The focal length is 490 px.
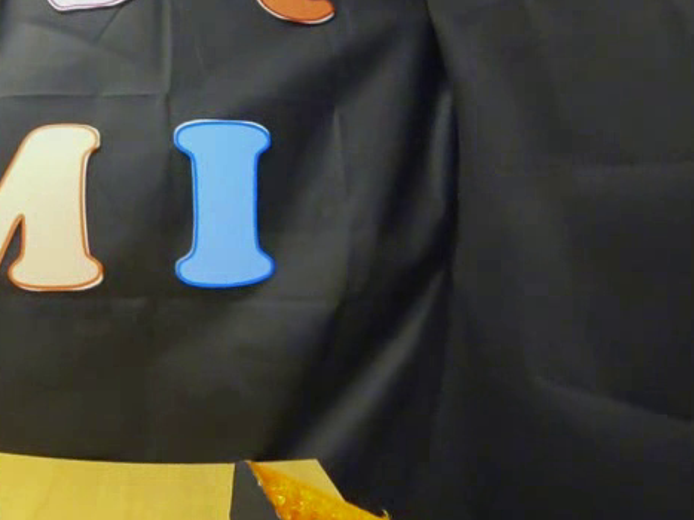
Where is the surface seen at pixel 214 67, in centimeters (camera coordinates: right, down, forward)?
(-20.4, -39.1, 76.7)

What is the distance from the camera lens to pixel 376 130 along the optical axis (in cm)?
86.8

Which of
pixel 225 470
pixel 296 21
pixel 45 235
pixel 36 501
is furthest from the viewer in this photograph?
pixel 296 21

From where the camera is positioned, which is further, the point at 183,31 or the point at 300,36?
the point at 300,36

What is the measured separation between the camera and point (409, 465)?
945 millimetres

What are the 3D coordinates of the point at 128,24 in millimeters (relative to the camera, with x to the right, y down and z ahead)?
(-344, -500, 708)

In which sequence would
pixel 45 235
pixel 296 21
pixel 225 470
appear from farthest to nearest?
pixel 296 21
pixel 225 470
pixel 45 235

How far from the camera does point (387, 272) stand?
869 mm

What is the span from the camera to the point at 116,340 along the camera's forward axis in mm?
687

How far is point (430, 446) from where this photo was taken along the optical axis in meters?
0.951

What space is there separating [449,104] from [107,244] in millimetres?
738

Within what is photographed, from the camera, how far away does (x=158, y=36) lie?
28.69 inches

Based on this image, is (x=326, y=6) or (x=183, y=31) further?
(x=326, y=6)

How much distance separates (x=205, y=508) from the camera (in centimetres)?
57.6

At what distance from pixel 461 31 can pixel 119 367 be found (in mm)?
996

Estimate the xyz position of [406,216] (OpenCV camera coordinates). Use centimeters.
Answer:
(11.7, -9.0, 89.9)

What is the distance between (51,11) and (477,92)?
82.9cm

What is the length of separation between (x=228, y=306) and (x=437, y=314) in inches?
16.58

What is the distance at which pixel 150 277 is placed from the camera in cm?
71.0

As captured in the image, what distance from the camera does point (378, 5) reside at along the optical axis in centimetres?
90.8

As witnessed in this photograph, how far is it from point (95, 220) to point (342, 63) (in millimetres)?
572

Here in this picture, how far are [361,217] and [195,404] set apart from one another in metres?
0.465

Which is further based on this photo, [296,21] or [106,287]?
[296,21]
